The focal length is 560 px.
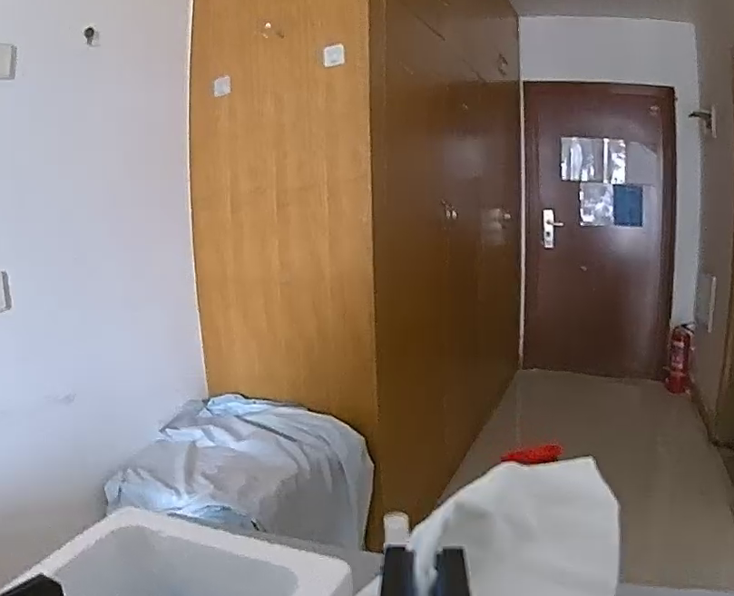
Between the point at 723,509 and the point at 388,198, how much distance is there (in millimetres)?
1727

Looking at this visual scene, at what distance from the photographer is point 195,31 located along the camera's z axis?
60.48 inches

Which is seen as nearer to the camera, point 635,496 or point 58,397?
point 58,397

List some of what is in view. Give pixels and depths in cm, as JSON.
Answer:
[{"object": "white tissue", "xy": [540, 556], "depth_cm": 11.1}]

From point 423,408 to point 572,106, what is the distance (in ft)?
8.528

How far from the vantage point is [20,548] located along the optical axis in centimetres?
101.5

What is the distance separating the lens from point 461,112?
215.5cm

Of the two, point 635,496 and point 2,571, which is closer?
point 2,571

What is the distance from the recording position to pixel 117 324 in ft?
4.482

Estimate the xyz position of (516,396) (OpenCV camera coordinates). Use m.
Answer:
(0.891, 0.577, 3.196)

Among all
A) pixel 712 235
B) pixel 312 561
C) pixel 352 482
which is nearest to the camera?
pixel 312 561

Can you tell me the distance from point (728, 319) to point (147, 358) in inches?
99.70

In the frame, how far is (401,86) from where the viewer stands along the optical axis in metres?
1.563

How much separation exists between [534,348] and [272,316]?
2.607 meters

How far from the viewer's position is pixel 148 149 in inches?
56.97

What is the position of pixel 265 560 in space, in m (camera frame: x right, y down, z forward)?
(-0.058, 0.139, 0.274)

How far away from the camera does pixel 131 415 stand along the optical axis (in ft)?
4.590

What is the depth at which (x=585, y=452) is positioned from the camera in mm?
2399
